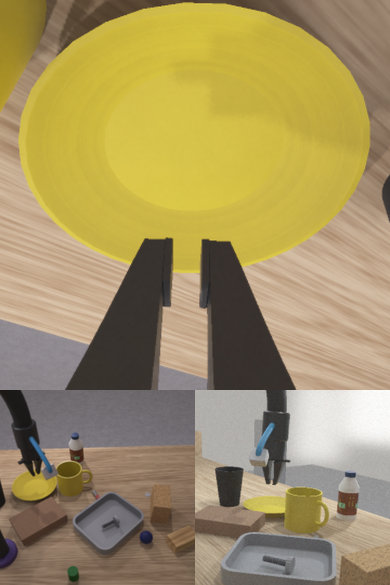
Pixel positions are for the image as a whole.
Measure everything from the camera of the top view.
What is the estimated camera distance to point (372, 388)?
0.483 meters

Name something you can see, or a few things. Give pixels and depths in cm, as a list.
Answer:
- plate (194, 133): 20.3 cm

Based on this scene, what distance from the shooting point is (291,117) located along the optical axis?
0.194 metres

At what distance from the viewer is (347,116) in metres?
0.177

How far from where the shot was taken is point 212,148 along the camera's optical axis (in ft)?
0.691

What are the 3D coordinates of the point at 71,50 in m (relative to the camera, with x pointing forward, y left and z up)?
(0.149, 0.046, 0.054)

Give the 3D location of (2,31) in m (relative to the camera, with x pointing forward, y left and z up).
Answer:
(0.119, 0.057, 0.049)

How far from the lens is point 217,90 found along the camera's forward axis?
186 mm

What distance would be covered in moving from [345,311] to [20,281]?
10.54 inches

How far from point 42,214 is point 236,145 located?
5.11 inches

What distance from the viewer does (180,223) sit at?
0.247m

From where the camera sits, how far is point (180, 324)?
0.357 metres

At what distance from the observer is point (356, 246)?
281 millimetres
